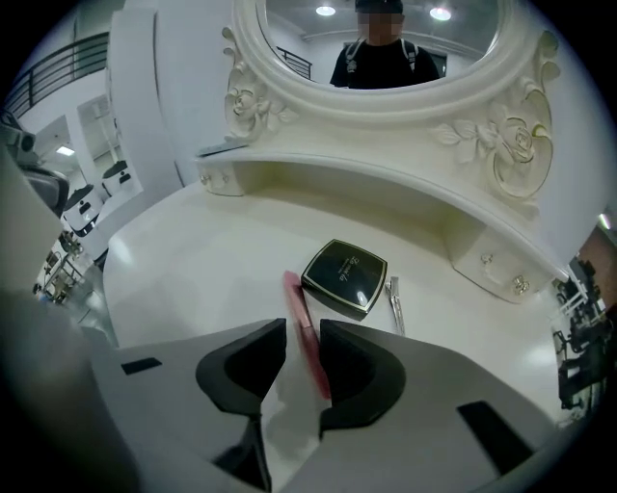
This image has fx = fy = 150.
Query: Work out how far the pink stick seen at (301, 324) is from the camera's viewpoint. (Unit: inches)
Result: 4.4 inches, roughly.
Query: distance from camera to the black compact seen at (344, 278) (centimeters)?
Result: It's roughly 12.2 centimeters from the lens.
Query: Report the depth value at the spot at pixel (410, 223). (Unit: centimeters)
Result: Looks like 21.3 centimeters.
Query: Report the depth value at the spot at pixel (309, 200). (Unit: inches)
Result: About 10.4 inches.
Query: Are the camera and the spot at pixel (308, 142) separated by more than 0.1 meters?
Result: yes
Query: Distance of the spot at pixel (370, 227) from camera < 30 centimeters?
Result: yes
